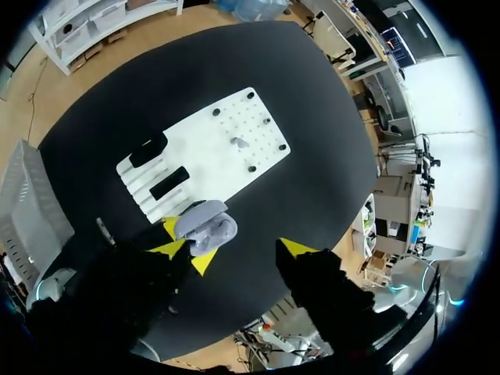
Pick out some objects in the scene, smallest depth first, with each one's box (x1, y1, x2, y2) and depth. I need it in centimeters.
1. small gray plastic part: [174, 200, 238, 256]; 13.4 cm
2. small gray plastic part: [230, 138, 249, 148]; 25.8 cm
3. white plastic board: [116, 88, 291, 223]; 28.2 cm
4. white storage bin: [352, 194, 375, 236]; 132.1 cm
5. white storage bin: [352, 230, 371, 259]; 134.1 cm

